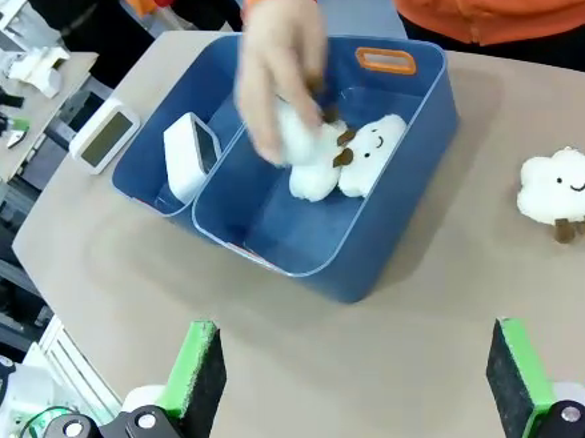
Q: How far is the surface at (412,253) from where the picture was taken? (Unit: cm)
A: 46.8 cm
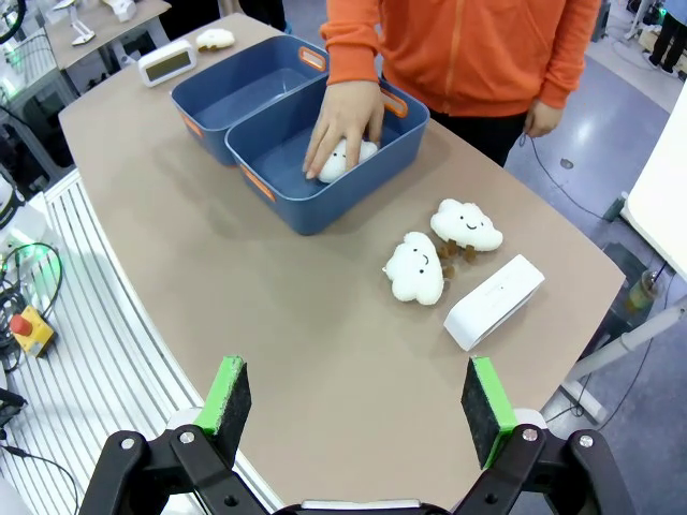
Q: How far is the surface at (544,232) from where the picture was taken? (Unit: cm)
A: 56.7 cm
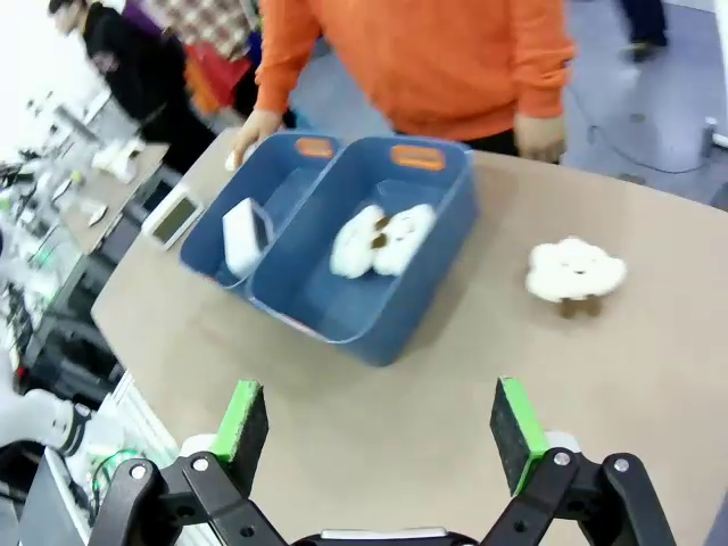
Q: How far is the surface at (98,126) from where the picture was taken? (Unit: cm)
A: 243.1 cm
